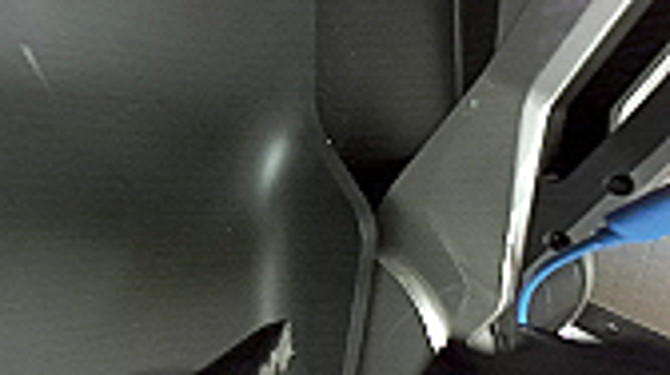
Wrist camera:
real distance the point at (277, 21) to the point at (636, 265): 156.8 cm
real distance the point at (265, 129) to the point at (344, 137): 8.1 cm
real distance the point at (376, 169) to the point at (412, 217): 9.9 cm
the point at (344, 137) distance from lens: 24.5 cm
